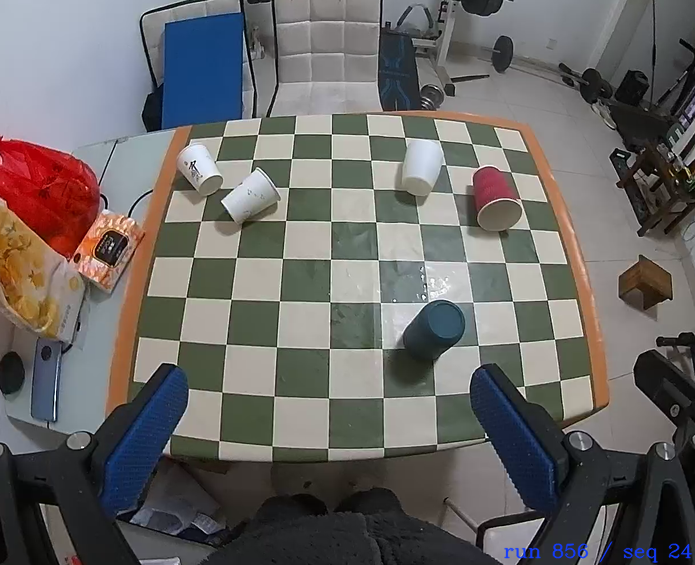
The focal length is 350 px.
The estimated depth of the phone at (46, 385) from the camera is 17.7 inches.
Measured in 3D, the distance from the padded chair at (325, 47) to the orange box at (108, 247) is 42.9 inches.
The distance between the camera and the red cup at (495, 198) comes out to 22.5 inches.
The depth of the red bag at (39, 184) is 17.6 inches.
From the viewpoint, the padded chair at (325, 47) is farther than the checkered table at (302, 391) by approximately 24.3 inches.
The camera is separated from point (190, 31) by 35.8 inches.
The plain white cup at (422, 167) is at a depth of 24.0 inches.
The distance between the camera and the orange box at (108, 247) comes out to 20.4 inches.
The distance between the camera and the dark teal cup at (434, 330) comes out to 17.4 inches.
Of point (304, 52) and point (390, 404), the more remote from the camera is point (304, 52).
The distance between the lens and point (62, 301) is 17.9 inches.
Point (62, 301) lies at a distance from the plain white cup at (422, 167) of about 27.2 inches.
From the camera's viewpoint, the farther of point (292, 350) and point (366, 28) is point (366, 28).
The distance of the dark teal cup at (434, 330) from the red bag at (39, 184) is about 28.5 inches.
